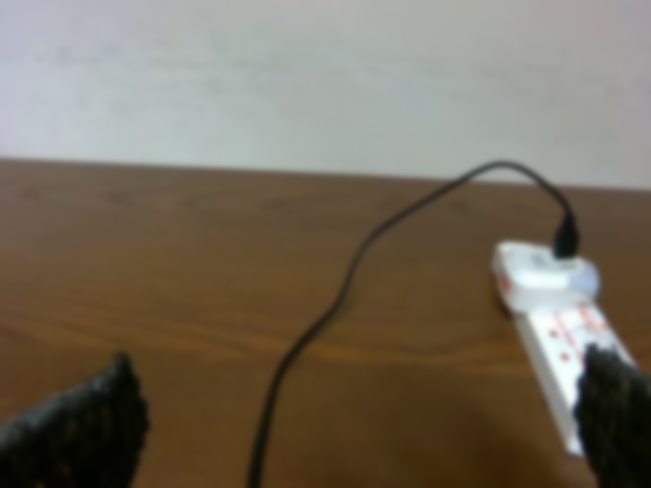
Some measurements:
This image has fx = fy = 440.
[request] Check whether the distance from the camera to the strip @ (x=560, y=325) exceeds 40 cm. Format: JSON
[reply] {"value": false}
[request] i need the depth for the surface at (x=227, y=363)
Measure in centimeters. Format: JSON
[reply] {"value_cm": 32.0}
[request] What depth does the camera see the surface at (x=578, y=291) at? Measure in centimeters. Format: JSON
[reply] {"value_cm": 31.3}
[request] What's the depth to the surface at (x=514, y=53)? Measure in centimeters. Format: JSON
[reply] {"value_cm": 51.8}
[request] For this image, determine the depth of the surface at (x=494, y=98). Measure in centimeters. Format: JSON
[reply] {"value_cm": 54.6}
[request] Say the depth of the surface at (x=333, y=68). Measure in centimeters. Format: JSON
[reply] {"value_cm": 54.9}
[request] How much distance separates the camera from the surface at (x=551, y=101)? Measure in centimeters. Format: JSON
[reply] {"value_cm": 54.1}
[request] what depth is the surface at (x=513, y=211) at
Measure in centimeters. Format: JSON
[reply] {"value_cm": 50.7}
